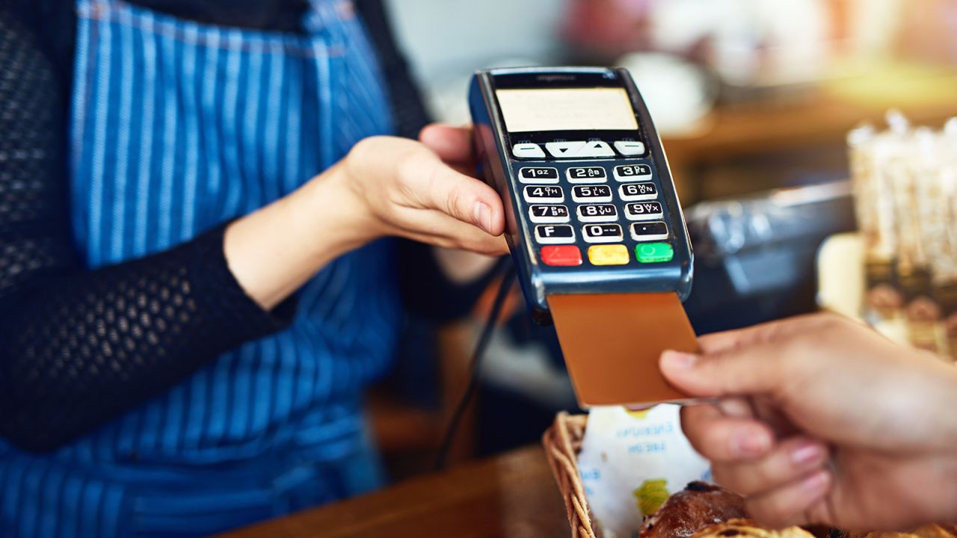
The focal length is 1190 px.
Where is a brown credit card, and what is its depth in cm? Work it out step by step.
Position in the image: (620, 346)
Edge pixels: (555, 329), (697, 351)
Apparent size = sqrt((697 - 555)**2 + (351 - 329)**2) = 144 px
Actual size ~ 5.6 cm
Distance from the camera = focal length * actual size / apparent size = 1190 * 5.6 / 144 = 46.3 cm
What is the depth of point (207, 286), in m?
0.612
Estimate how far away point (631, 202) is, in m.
0.522
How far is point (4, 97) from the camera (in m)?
0.644
